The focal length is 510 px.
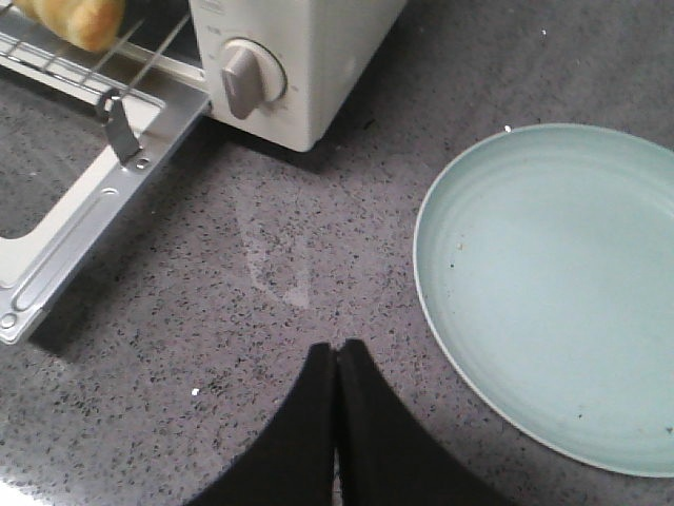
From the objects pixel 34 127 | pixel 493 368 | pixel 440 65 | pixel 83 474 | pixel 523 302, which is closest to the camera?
pixel 83 474

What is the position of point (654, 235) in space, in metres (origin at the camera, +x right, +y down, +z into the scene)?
(0.187, -0.004, 0.310)

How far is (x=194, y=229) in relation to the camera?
1.000 ft

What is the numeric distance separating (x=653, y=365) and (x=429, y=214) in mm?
140

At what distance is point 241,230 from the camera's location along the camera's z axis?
306 mm

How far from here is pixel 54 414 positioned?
0.249 m

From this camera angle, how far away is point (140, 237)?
0.984ft

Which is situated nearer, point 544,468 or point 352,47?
point 544,468

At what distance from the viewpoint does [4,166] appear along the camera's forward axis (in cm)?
31.8

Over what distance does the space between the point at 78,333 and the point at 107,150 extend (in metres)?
0.099

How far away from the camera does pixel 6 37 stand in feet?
1.032

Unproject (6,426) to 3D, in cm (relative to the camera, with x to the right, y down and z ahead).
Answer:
(-15.8, 8.7, 24.6)

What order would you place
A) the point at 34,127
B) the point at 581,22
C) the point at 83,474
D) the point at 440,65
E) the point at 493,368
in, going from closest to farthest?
1. the point at 83,474
2. the point at 493,368
3. the point at 34,127
4. the point at 440,65
5. the point at 581,22

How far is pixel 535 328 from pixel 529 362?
20 mm

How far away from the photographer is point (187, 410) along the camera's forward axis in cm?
25.2

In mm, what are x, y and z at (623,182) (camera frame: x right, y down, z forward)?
(176, -37, 325)

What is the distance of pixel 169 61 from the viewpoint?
1.000 feet

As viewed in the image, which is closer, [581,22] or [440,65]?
[440,65]

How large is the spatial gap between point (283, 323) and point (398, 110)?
175mm

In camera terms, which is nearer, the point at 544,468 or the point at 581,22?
the point at 544,468

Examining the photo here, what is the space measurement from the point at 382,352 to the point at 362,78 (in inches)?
8.07

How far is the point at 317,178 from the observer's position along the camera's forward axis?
0.328m

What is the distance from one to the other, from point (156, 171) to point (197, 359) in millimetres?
103
